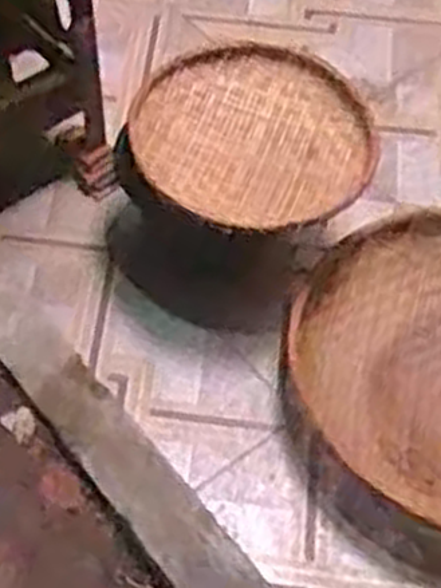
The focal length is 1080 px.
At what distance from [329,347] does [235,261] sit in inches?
8.20

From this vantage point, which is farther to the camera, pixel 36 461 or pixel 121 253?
pixel 121 253

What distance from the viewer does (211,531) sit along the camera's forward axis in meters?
1.337

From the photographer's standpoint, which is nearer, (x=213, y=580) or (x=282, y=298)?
(x=213, y=580)

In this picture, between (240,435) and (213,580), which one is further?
(240,435)

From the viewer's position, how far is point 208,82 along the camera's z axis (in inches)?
67.23

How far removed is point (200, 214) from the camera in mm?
1527

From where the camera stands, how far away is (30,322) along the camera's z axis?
1508mm

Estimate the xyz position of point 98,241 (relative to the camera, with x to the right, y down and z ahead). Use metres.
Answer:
(-0.202, -0.087, 1.774)

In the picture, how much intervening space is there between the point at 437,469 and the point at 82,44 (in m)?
0.846

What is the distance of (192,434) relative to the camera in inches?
62.22

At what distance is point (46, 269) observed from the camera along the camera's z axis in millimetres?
1728

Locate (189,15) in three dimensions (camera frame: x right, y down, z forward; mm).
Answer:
(-59, -535, 2050)

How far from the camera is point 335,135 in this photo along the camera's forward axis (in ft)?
5.450

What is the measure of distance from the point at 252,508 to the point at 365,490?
0.157m

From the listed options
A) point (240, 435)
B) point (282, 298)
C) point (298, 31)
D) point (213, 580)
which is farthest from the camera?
point (298, 31)

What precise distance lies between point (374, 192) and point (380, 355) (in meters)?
0.327

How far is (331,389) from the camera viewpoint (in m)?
1.677

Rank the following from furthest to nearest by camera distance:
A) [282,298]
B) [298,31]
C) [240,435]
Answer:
1. [298,31]
2. [282,298]
3. [240,435]

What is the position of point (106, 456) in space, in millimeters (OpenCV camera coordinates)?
(-146, 207, 1384)

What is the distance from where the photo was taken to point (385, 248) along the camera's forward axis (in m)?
1.777

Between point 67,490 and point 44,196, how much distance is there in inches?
23.46

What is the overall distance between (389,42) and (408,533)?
0.974 metres
